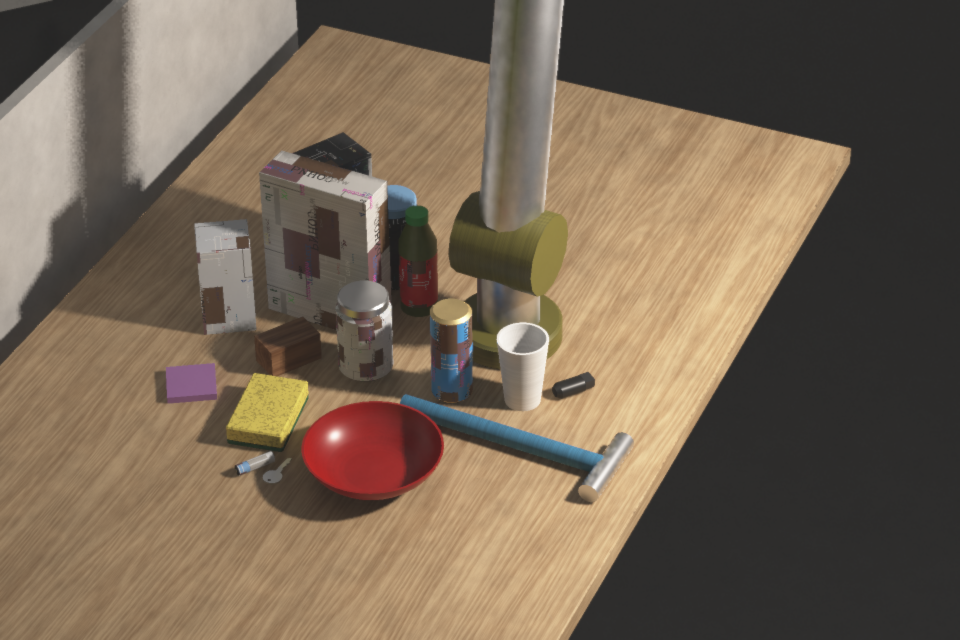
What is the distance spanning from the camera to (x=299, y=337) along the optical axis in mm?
3365

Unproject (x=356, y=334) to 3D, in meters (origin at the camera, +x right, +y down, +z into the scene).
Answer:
(-0.157, 0.018, 3.304)

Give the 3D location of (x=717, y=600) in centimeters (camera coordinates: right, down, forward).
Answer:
(38.9, 45.9, 424.9)

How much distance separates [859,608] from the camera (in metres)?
4.232

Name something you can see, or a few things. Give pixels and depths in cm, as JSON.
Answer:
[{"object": "tile", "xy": [191, 383], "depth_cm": 334.2}, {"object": "bowl", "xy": [372, 449], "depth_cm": 324.4}]

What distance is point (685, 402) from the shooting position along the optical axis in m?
3.320

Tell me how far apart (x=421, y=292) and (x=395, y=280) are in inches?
2.69

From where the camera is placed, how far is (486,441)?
128.41 inches

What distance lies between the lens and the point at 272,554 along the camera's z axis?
3100 mm

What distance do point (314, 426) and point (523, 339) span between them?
0.293m

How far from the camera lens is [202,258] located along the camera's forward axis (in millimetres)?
3361

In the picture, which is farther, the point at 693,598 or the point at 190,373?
the point at 693,598

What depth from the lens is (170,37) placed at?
12.174 ft

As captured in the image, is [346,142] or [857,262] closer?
[346,142]

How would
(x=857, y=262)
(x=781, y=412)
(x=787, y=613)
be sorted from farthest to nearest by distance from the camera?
(x=857, y=262)
(x=781, y=412)
(x=787, y=613)

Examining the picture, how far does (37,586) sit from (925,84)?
2.942 m

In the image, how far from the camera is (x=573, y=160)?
375.6cm

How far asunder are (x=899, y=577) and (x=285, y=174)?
147.2 cm
